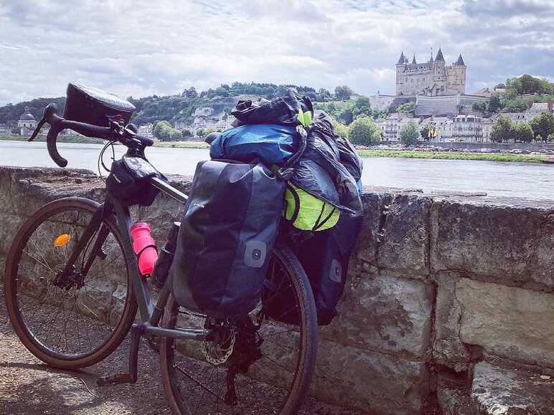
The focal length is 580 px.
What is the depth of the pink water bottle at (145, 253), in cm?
249.6
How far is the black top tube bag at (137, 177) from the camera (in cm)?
248.0
